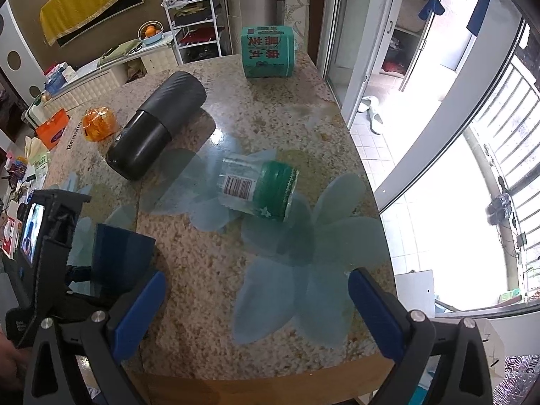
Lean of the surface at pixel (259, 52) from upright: 27 degrees
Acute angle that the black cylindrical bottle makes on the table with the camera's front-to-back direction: 28 degrees
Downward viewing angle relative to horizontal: 66 degrees
